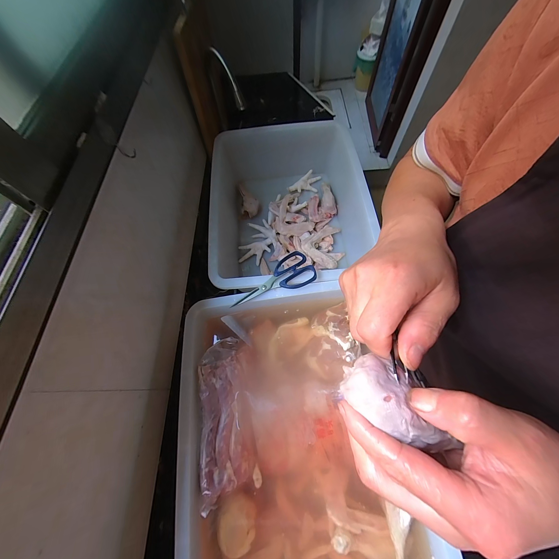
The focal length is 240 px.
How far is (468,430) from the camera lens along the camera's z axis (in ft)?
0.390

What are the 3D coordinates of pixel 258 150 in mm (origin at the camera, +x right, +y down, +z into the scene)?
(-59, -367, 674)

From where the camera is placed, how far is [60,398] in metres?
0.253

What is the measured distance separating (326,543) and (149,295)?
1.660 feet

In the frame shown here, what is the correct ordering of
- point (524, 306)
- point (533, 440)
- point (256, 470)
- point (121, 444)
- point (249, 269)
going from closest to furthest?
1. point (533, 440)
2. point (524, 306)
3. point (121, 444)
4. point (256, 470)
5. point (249, 269)

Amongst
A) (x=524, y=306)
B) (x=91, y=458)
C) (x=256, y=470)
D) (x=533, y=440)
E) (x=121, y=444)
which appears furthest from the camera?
(x=256, y=470)

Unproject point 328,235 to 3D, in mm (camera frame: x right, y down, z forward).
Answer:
(133, -121, 653)

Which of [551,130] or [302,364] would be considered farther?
[302,364]

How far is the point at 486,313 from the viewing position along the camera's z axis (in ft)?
0.662

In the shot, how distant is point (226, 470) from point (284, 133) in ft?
2.548

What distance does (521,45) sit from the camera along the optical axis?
0.542 feet

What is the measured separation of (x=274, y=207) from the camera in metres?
0.691

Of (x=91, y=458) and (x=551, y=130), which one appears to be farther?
(x=91, y=458)

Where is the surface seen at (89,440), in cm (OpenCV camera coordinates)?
(-22.4, 19.0, 27.9)

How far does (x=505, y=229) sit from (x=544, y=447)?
14.6 cm

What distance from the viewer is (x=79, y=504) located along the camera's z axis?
0.869ft

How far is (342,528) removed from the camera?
37.1 cm

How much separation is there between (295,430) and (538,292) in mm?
406

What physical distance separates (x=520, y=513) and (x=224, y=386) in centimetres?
40.7

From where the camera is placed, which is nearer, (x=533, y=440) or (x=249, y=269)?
(x=533, y=440)

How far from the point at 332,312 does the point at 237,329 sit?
20.6cm

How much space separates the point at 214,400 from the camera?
42.9 centimetres

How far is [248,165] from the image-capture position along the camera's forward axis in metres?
0.701
